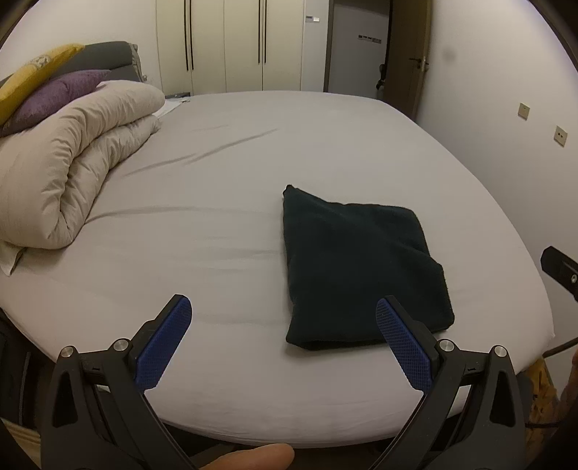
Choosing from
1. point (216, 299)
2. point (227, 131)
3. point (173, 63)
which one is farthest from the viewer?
point (173, 63)

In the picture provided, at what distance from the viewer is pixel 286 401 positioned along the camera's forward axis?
0.21 metres

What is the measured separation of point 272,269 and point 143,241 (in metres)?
0.27

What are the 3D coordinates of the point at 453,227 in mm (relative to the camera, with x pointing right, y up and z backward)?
(388, 18, -427)

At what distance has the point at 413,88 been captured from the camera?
1797 mm

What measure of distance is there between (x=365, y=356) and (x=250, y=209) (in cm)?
33.7

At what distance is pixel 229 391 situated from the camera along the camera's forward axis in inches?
8.57

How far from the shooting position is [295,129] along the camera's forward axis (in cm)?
75.9

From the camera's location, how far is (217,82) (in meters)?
1.80

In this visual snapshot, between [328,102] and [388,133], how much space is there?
513 mm

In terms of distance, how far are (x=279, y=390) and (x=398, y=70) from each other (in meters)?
3.11

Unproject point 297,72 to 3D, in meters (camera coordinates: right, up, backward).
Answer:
(0.092, 1.592, -1.795)

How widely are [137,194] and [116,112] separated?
1.086ft

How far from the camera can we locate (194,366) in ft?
0.78

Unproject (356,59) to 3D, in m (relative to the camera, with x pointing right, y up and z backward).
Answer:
(1.049, 2.688, -2.554)

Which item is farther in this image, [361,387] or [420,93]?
[420,93]

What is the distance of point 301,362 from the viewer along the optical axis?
249mm

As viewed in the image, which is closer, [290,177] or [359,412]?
[359,412]

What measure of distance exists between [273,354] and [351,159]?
1.795 feet

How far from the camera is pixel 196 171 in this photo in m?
0.55

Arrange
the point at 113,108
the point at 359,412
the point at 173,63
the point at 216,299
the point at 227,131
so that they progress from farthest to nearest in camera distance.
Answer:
the point at 173,63, the point at 227,131, the point at 113,108, the point at 216,299, the point at 359,412

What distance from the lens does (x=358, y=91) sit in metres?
2.92

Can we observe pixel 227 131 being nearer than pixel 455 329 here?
No
